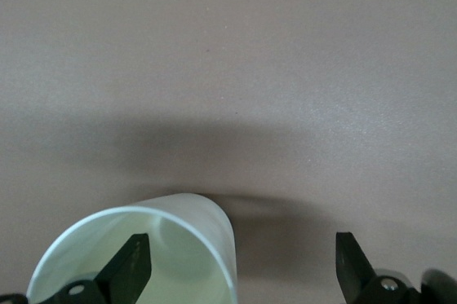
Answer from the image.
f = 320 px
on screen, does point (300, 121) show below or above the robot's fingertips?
above
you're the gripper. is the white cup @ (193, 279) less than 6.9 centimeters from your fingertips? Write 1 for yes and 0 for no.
1
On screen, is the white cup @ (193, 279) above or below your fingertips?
below
